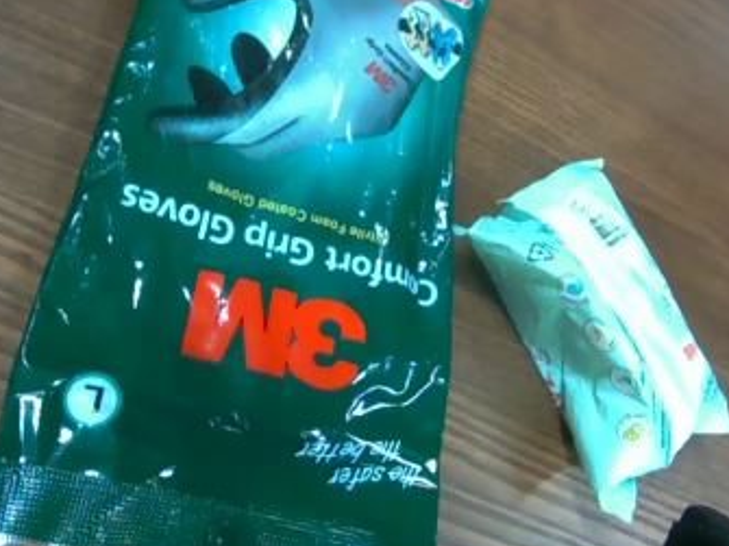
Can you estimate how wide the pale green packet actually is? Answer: 0.053 m
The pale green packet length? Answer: 0.111 m
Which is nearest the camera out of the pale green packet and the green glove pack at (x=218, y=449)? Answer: the green glove pack
